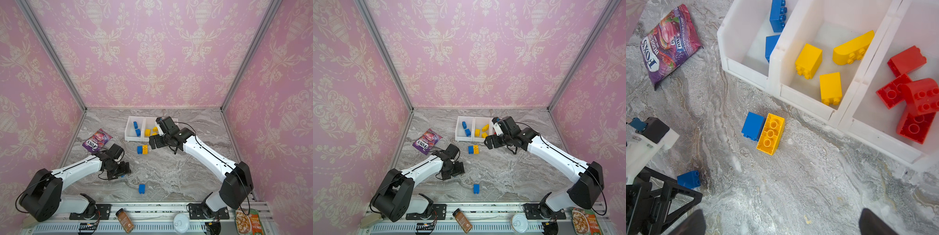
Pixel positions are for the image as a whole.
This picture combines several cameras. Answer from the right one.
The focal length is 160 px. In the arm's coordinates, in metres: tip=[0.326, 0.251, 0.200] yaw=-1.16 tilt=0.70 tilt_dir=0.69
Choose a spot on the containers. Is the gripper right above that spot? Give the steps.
Containers: at (775, 64)
Spot straight below the gripper: (805, 184)
Error right in the picture ≈ -0.034 m
Error up in the picture ≈ 0.170 m
Picture right, in the arm's axes = (cos(yaw), sin(yaw)) = (cos(-1.16), sin(-1.16)) = (0.399, -0.917)
Picture up, in the arm's axes = (-sin(yaw), cos(yaw)) = (0.917, 0.399)
Move = error right * picture right + error up * picture up = -0.034 * (0.399, -0.917) + 0.170 * (0.917, 0.399) = (0.142, 0.099) m
Target = tip + move = (0.326, 0.251) + (0.142, 0.099) = (0.468, 0.350) m
Distance to move = sqrt(0.142^2 + 0.099^2) = 0.173 m
Lined up (within 0.02 m)? 0.173 >= 0.02, so no
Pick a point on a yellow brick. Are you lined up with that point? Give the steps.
Yellow brick: at (770, 134)
Spot straight below the gripper: (805, 184)
Error right in the picture ≈ -0.058 m
Error up in the picture ≈ 0.081 m
Picture right, in the arm's axes = (cos(yaw), sin(yaw)) = (cos(-1.16), sin(-1.16)) = (0.399, -0.917)
Picture up, in the arm's axes = (-sin(yaw), cos(yaw)) = (0.917, 0.399)
Move = error right * picture right + error up * picture up = -0.058 * (0.399, -0.917) + 0.081 * (0.917, 0.399) = (0.051, 0.086) m
Target = tip + move = (0.326, 0.251) + (0.051, 0.086) = (0.377, 0.337) m
Distance to move = sqrt(0.051^2 + 0.086^2) = 0.100 m
Lined up (within 0.02 m)? 0.100 >= 0.02, so no
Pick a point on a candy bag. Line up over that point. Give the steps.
Candy bag: at (670, 45)
Spot straight below the gripper: (805, 184)
Error right in the picture ≈ -0.292 m
Error up in the picture ≈ 0.278 m
Picture right, in the arm's axes = (cos(yaw), sin(yaw)) = (cos(-1.16), sin(-1.16)) = (0.399, -0.917)
Picture up, in the arm's axes = (-sin(yaw), cos(yaw)) = (0.917, 0.399)
Move = error right * picture right + error up * picture up = -0.292 * (0.399, -0.917) + 0.278 * (0.917, 0.399) = (0.138, 0.379) m
Target = tip + move = (0.326, 0.251) + (0.138, 0.379) = (0.464, 0.630) m
Distance to move = sqrt(0.138^2 + 0.379^2) = 0.403 m
Lined up before moving (within 0.02 m)? 0.403 >= 0.02, so no
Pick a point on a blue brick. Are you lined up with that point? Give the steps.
Blue brick: at (753, 126)
Spot straight below the gripper: (805, 184)
Error right in the picture ≈ -0.087 m
Error up in the picture ≈ 0.093 m
Picture right, in the arm's axes = (cos(yaw), sin(yaw)) = (cos(-1.16), sin(-1.16)) = (0.399, -0.917)
Picture up, in the arm's axes = (-sin(yaw), cos(yaw)) = (0.917, 0.399)
Move = error right * picture right + error up * picture up = -0.087 * (0.399, -0.917) + 0.093 * (0.917, 0.399) = (0.051, 0.117) m
Target = tip + move = (0.326, 0.251) + (0.051, 0.117) = (0.377, 0.368) m
Distance to move = sqrt(0.051^2 + 0.117^2) = 0.128 m
Lined up (within 0.02 m)? 0.128 >= 0.02, so no
